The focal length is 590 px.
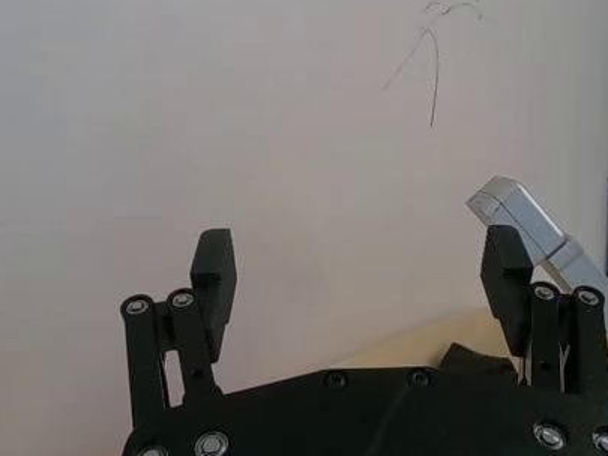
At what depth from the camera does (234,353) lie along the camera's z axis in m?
0.54

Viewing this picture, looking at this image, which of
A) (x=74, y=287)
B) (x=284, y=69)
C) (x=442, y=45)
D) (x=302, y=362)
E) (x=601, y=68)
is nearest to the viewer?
(x=74, y=287)

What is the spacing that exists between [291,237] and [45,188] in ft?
0.72

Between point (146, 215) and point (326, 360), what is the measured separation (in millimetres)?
245

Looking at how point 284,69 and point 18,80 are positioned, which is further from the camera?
point 284,69

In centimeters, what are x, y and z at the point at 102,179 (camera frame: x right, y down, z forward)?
(-14.9, -3.7, 45.3)

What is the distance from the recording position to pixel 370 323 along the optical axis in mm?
640

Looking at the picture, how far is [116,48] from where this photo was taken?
17.45 inches

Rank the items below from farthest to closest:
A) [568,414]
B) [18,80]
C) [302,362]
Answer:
[302,362]
[18,80]
[568,414]

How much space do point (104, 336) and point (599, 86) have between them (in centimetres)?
77.8

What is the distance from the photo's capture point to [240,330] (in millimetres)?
545

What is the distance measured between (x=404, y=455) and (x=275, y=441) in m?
0.02

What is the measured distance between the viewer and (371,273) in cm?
63.3

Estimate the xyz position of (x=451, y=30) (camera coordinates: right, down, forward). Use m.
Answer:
(0.169, -0.227, 0.656)

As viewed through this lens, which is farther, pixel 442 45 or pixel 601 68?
pixel 601 68

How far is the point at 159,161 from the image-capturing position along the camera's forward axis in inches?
18.78

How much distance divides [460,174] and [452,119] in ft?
0.22

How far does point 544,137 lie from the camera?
0.79 meters

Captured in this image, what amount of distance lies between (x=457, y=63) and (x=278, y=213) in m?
0.29

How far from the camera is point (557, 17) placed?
0.77 meters

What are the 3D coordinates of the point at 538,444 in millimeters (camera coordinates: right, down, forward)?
(39, 36, 99)

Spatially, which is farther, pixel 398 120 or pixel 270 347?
pixel 398 120

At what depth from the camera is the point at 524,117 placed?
2.483ft
